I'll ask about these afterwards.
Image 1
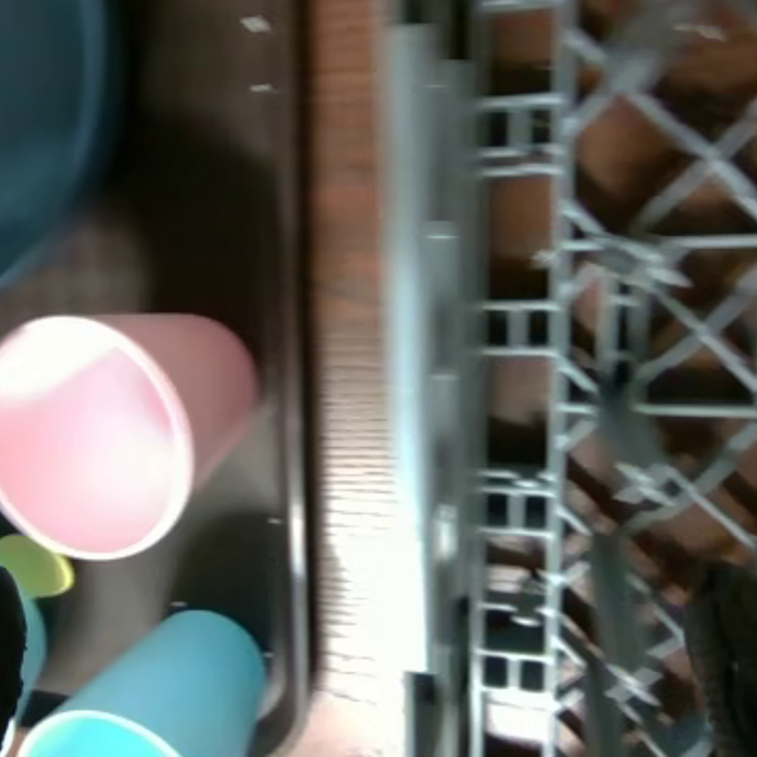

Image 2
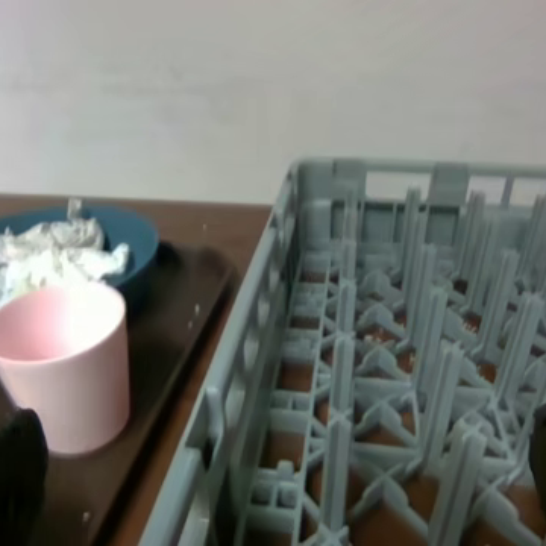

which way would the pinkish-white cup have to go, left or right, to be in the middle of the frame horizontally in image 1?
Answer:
right
